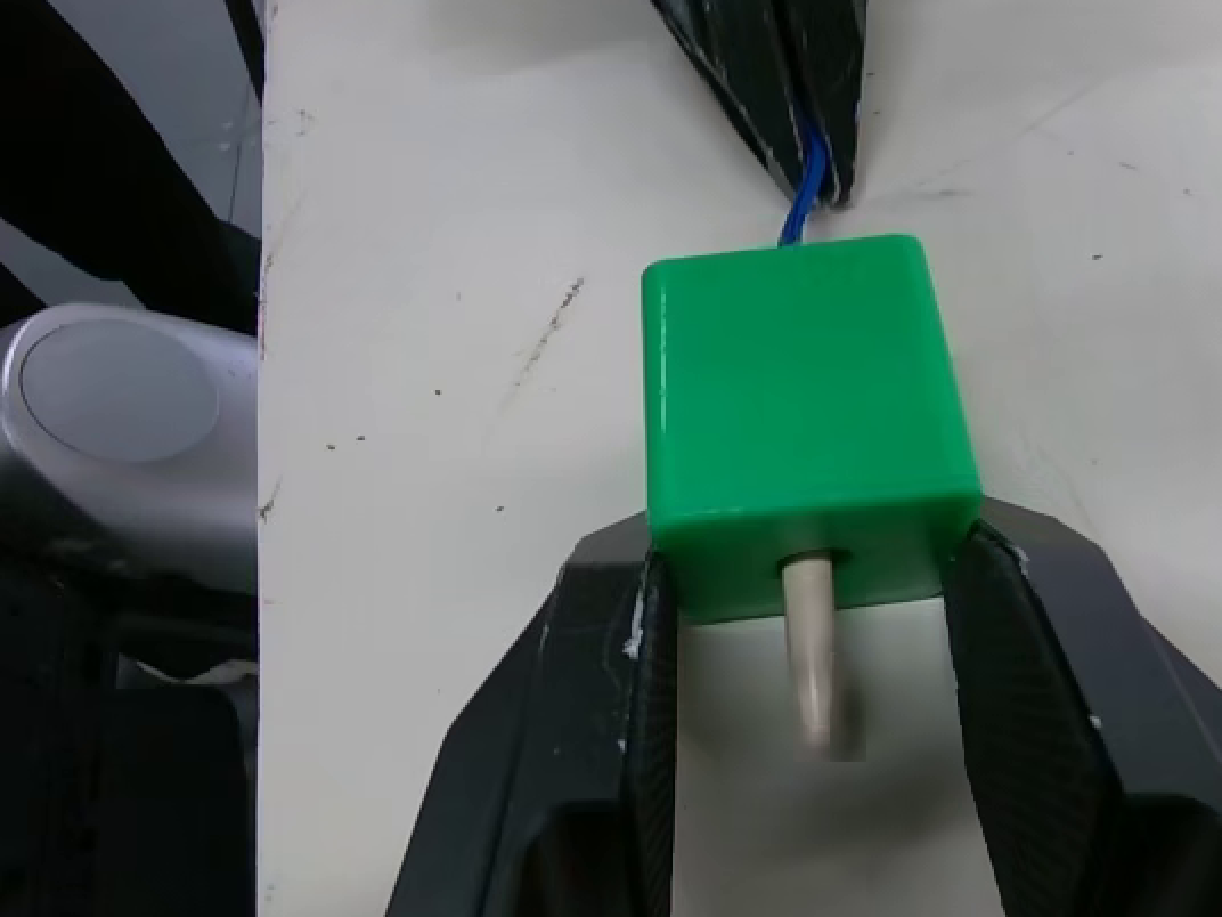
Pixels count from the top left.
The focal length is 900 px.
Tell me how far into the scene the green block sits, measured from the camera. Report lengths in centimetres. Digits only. 8
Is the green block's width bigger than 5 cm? No
